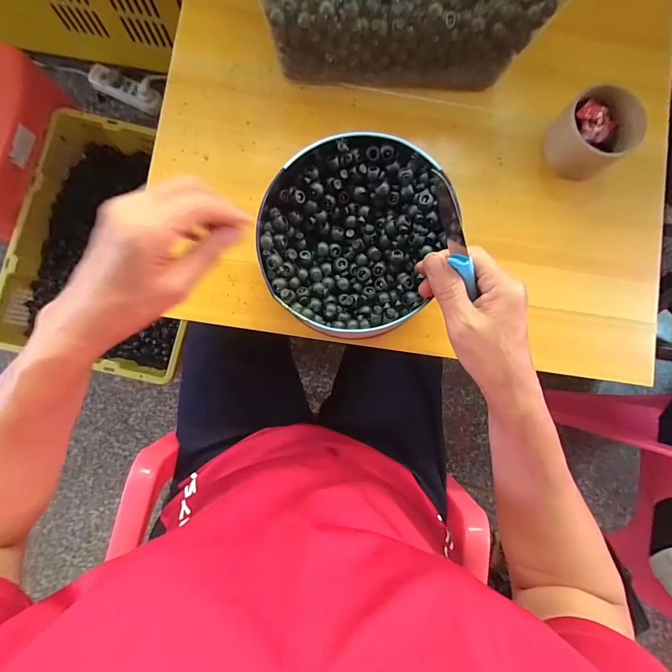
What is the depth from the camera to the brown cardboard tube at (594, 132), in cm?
39.9
